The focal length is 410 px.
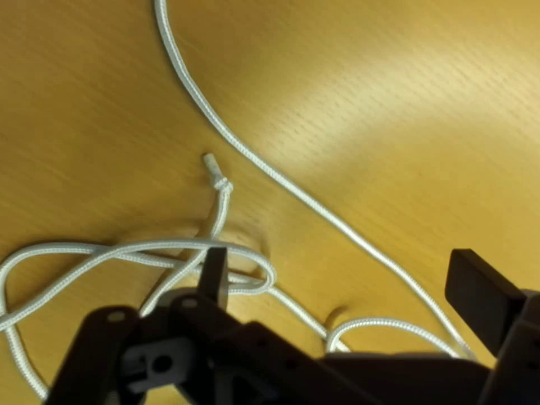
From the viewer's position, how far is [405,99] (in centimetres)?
26.1

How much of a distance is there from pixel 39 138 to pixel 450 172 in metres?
0.255

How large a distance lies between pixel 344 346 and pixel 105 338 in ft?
0.735

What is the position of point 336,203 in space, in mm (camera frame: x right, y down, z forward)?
(43, 1, 268)

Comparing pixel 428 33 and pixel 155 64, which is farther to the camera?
pixel 428 33

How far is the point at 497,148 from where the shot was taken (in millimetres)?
278

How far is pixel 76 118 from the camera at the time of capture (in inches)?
9.16

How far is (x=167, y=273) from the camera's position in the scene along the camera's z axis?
261 millimetres

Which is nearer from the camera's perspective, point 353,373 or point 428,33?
point 353,373

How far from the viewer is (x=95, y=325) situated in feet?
0.336

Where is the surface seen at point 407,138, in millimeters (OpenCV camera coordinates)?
(88, -41, 266)

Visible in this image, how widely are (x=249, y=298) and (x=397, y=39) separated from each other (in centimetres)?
18.8

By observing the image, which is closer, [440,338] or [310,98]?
[310,98]

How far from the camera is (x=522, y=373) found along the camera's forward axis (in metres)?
0.082

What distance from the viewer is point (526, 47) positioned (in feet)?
0.874

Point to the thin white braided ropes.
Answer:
(316, 206)

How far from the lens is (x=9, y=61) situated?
0.726 ft

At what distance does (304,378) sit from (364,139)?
20.4 centimetres
